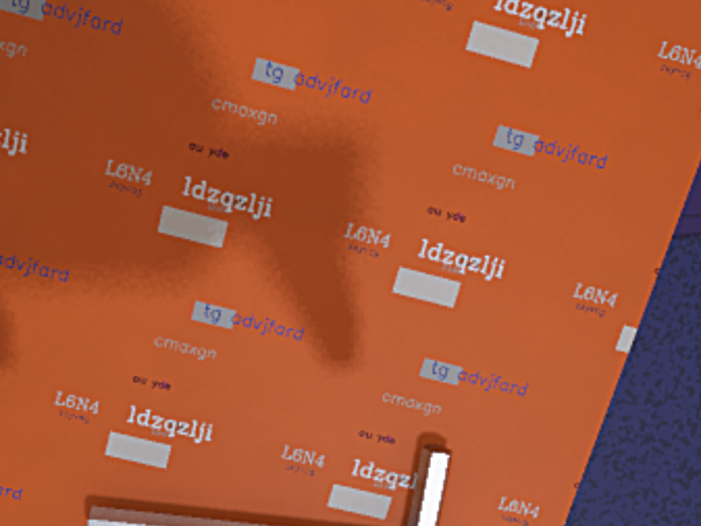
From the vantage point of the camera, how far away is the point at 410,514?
0.661ft

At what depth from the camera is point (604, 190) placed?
19.7 centimetres

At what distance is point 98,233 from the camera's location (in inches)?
7.29

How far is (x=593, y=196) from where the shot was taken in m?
0.197

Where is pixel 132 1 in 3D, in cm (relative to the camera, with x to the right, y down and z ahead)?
(-4.5, -5.3, 17.8)

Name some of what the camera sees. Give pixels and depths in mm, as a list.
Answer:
- book (244, 314): 192 mm

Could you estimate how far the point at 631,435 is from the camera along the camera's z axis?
0.227 m

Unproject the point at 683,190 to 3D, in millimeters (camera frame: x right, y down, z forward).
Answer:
(72, -15, 199)

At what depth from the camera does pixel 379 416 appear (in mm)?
200

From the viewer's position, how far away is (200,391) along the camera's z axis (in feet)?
0.636

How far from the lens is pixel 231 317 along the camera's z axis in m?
0.192
